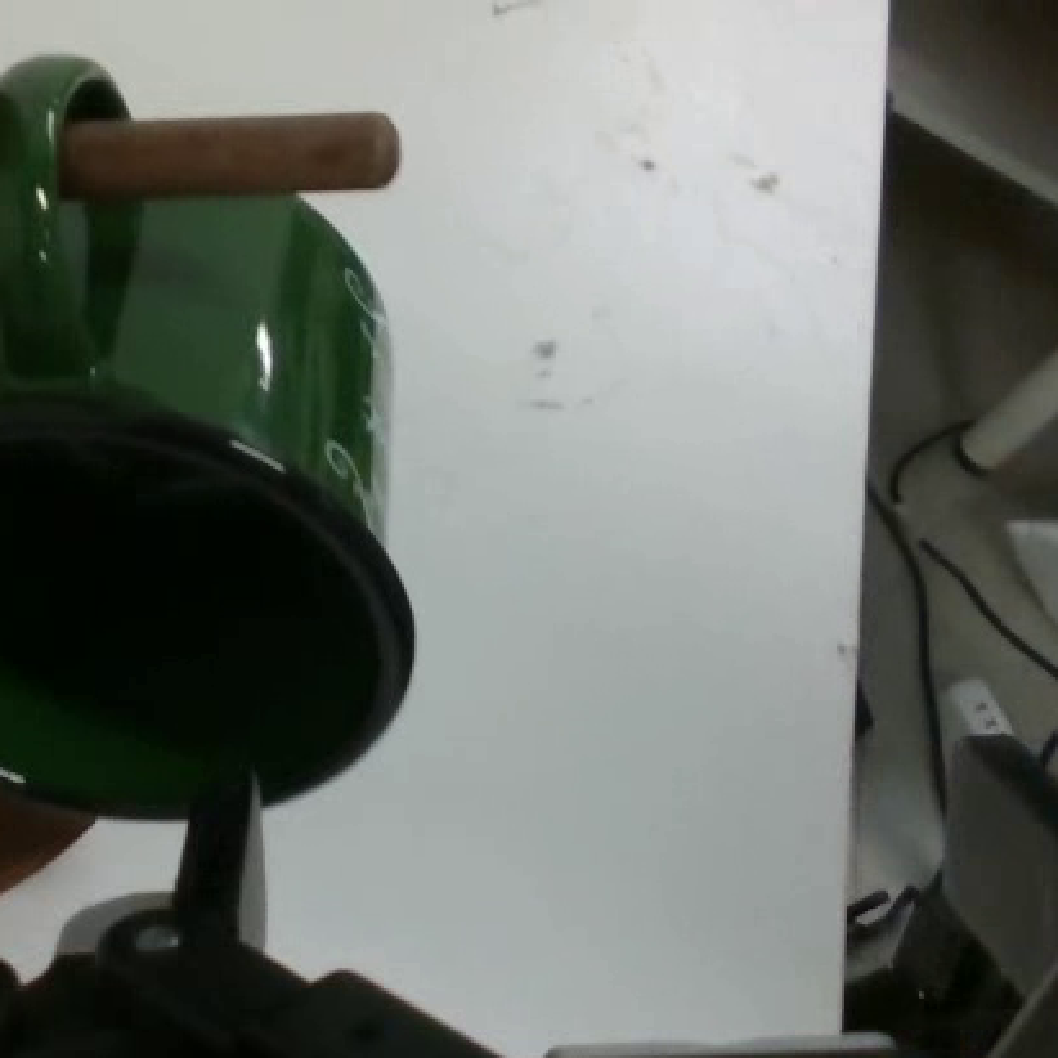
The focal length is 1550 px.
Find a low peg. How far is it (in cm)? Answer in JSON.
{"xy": [227, 155], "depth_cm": 20.4}
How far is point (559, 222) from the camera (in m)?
0.468
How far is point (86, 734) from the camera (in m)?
0.271
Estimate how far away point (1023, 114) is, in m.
1.258
